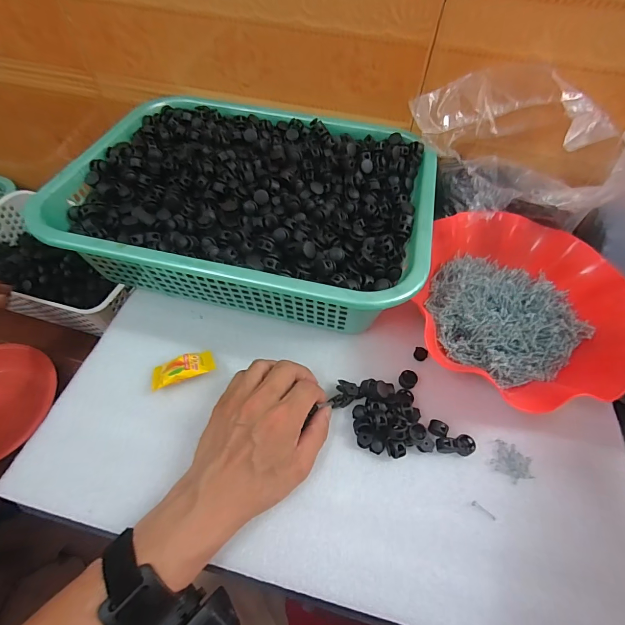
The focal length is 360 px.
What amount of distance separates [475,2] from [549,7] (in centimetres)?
6.8

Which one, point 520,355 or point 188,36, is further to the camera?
point 188,36

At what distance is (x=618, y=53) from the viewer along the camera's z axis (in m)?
0.36

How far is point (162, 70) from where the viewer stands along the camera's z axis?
0.49 meters

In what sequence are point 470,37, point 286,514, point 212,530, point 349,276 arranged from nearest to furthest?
point 212,530 → point 286,514 → point 349,276 → point 470,37

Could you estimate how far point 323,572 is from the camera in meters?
0.27

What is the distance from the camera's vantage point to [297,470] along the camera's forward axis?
0.29 metres

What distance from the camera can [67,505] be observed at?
0.29m

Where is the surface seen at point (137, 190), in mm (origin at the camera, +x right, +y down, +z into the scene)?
(-200, -139, 412)

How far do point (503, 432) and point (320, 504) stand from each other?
7.16 inches

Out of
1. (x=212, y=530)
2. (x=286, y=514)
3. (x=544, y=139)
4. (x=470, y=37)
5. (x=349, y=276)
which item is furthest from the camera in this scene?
(x=544, y=139)

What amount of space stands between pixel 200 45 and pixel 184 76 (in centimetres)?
6.1

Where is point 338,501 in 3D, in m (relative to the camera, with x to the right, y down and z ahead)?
(0.022, 0.157, 0.300)

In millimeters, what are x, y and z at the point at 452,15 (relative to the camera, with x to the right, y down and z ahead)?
(143, -302, 367)

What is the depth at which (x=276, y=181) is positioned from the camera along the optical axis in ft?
1.31

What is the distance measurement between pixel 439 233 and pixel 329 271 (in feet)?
0.53

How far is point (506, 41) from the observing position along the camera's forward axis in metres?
0.37

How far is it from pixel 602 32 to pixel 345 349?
1.313 feet

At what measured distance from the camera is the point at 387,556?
27.8cm

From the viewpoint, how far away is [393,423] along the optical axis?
0.32 metres

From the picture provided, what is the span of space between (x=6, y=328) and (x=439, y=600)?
2.372 ft

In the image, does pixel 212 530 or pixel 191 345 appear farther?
pixel 191 345

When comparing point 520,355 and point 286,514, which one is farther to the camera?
point 520,355
